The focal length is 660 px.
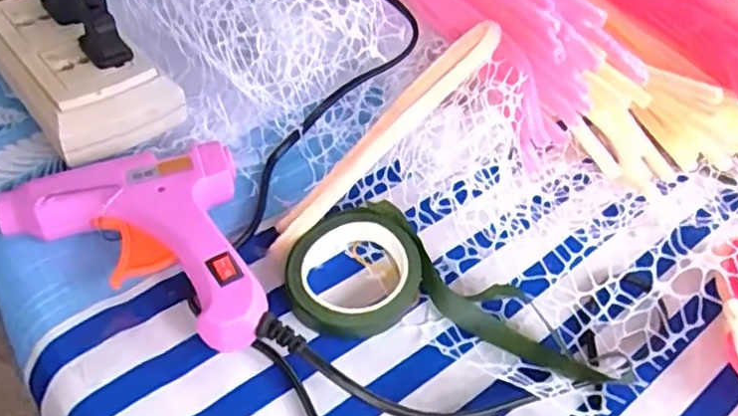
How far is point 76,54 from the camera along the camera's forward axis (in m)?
0.33

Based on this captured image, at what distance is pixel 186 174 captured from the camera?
0.30 m

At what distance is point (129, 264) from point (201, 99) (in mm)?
114

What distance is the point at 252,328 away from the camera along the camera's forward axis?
25.7 centimetres

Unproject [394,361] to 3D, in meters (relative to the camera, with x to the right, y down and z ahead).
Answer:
(0.011, 0.066, 0.283)

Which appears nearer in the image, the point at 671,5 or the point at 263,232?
the point at 263,232

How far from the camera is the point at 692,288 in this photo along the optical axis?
29.3cm

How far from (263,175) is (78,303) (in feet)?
0.35

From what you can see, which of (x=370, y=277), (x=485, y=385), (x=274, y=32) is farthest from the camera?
(x=274, y=32)

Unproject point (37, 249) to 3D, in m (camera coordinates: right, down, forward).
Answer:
(-0.146, 0.018, 0.294)

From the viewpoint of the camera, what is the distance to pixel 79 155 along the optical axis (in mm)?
315

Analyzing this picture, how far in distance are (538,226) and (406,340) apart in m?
0.09

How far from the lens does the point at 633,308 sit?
11.65 inches

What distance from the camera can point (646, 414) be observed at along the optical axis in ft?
0.91

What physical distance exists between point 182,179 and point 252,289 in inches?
2.74

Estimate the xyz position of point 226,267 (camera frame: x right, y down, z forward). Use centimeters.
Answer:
(-5.7, 2.4, 26.6)

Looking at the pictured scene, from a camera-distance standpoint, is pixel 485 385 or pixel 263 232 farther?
pixel 263 232

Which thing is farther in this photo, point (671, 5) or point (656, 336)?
point (671, 5)

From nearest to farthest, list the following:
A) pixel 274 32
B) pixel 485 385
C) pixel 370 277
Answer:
pixel 485 385 < pixel 370 277 < pixel 274 32

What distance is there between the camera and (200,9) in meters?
0.34

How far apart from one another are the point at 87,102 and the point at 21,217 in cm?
6.1

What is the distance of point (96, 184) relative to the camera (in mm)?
289

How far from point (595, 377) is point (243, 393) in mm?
146
